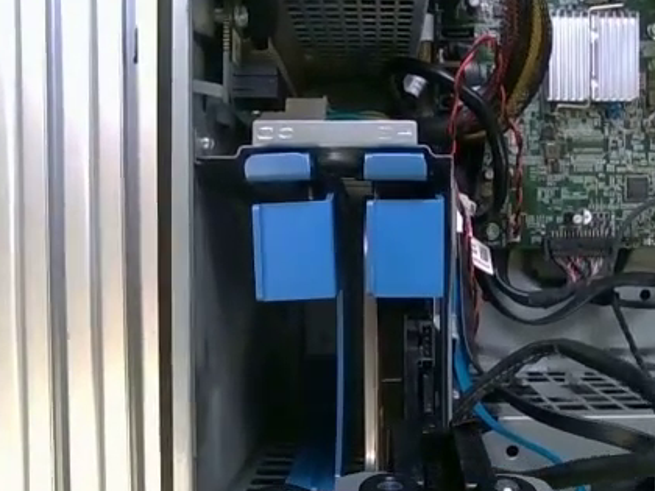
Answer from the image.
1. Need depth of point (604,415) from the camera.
It's about 21.7 cm away.
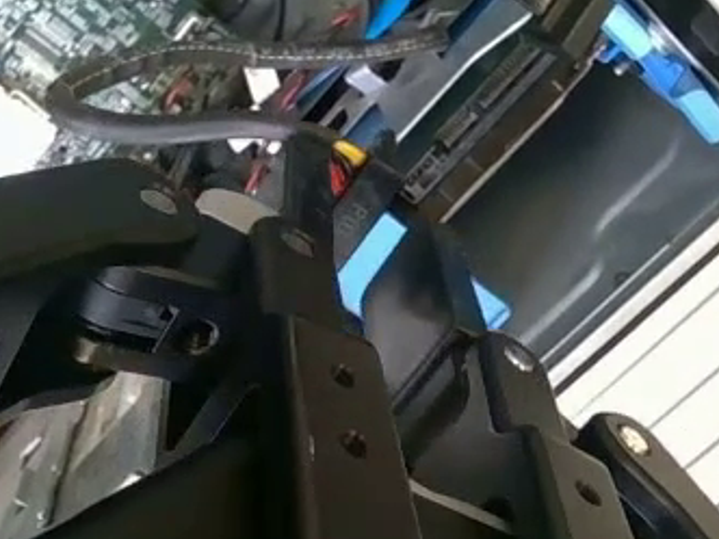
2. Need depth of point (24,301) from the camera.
It's about 9.1 cm away.
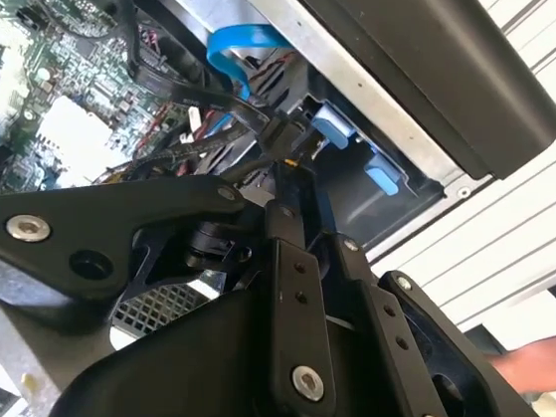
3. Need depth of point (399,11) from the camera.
It's about 11.8 cm away.
